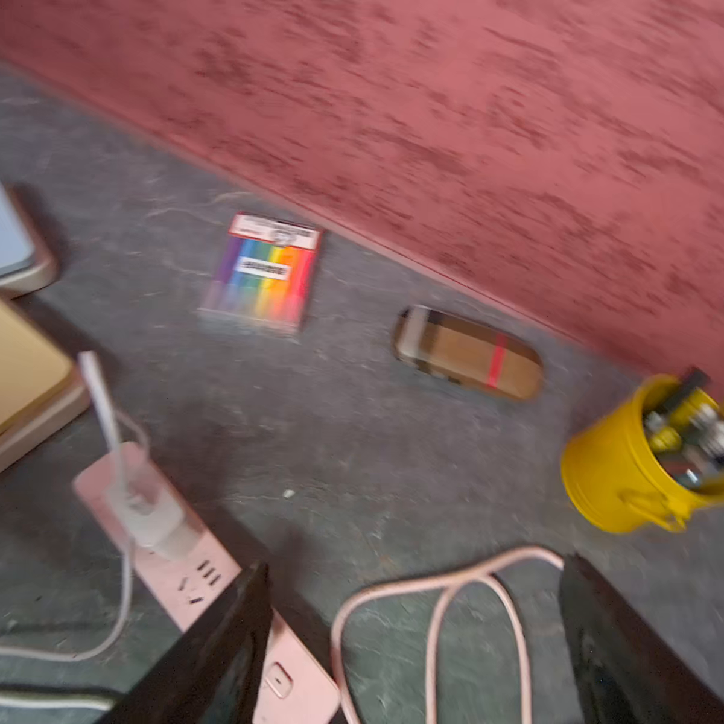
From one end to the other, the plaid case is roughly 16.0 cm.
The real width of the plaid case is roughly 6.5 cm.
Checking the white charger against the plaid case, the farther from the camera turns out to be the plaid case.
